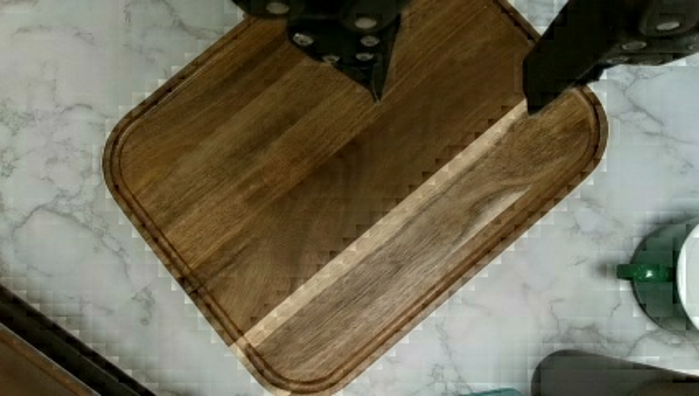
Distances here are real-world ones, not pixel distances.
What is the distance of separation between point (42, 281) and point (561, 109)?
1.627 ft

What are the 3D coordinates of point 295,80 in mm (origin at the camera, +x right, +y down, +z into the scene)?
(-57, -105, 472)

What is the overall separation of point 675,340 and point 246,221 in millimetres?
399

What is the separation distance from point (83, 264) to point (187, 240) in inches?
3.96

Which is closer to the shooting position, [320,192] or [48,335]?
[48,335]

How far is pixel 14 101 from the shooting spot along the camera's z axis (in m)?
0.476

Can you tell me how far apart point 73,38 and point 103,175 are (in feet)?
0.443

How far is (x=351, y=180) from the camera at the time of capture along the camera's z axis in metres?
0.457

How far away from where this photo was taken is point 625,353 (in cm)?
45.5

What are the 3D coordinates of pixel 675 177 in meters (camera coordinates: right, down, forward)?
(0.294, -0.014, 0.472)

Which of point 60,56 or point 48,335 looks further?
point 60,56

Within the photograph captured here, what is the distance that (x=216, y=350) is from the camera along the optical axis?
451mm

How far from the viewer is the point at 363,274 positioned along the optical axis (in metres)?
0.445

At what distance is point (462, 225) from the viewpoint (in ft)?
1.486

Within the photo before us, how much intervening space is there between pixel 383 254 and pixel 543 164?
0.166 metres

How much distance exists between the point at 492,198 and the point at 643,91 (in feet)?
0.589

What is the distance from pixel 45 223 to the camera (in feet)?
1.529

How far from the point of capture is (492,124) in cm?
46.3

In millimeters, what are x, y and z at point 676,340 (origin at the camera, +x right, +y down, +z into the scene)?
(287, 133, 457)

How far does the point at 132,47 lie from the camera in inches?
18.95
